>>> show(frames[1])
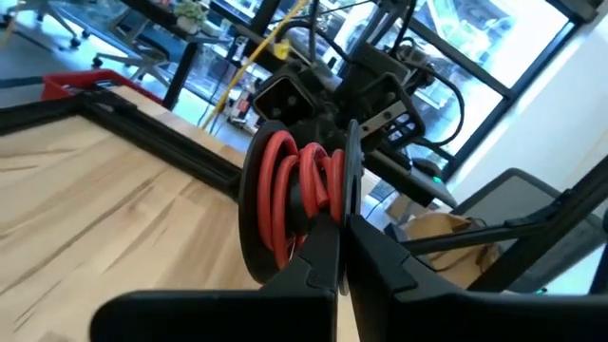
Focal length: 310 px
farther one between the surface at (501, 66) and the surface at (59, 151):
The surface at (501, 66).
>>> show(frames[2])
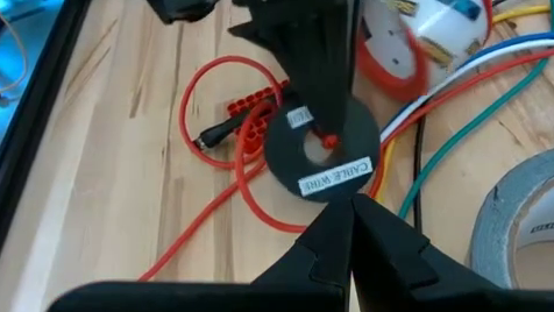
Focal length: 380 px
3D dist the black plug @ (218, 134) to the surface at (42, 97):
0.23 meters.
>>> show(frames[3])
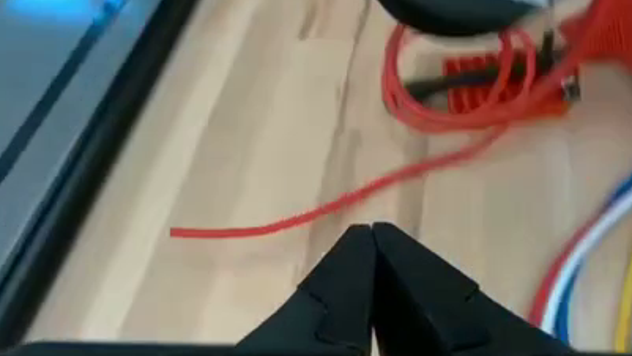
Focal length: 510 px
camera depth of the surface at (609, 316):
0.22 meters.
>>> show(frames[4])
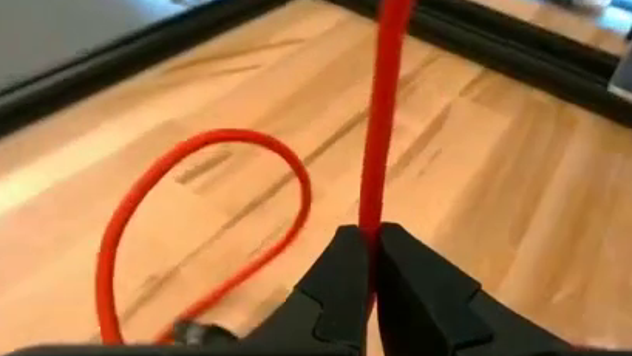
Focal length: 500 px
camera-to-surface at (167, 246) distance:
0.25 meters.
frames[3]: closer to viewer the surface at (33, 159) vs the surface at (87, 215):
The surface at (87, 215).
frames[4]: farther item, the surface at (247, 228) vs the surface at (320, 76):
The surface at (320, 76).
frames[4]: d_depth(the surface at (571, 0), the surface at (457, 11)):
2.15 meters.
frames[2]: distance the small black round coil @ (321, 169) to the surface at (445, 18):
0.11 meters.
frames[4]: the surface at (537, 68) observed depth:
0.40 meters.
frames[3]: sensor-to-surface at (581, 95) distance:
0.29 meters.
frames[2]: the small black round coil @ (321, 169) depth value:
0.22 meters.
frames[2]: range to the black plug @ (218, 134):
0.30 meters.
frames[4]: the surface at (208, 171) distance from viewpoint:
0.29 meters.
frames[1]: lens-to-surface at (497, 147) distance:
2.99 meters.
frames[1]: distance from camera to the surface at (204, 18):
1.56 meters.
